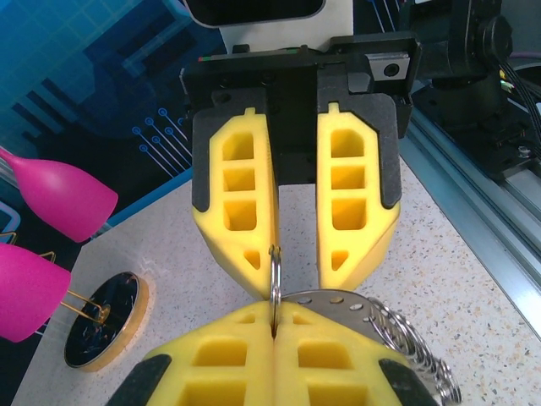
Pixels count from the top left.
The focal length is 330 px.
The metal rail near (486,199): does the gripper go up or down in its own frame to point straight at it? down
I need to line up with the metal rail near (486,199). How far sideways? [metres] right 0.207 m
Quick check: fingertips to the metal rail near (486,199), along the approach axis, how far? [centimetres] 22.4 cm
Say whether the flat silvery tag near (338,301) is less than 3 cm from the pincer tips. yes
